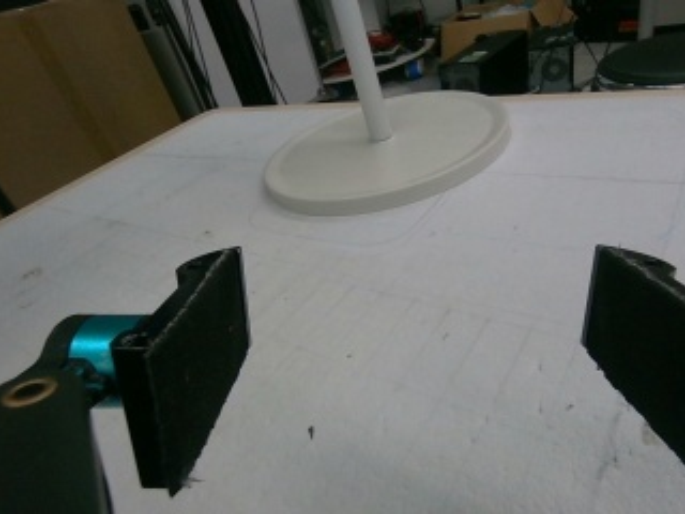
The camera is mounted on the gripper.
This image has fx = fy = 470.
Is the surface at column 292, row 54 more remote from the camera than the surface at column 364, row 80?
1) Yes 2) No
1
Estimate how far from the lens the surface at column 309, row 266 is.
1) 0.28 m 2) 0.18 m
1
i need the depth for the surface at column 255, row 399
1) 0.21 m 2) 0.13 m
1
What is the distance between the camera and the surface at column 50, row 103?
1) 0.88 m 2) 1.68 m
2
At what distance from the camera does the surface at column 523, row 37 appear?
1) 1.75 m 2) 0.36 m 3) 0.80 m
1
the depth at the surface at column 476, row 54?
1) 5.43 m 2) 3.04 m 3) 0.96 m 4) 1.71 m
4
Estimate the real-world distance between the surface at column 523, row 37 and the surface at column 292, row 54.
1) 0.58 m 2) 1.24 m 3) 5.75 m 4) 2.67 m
2
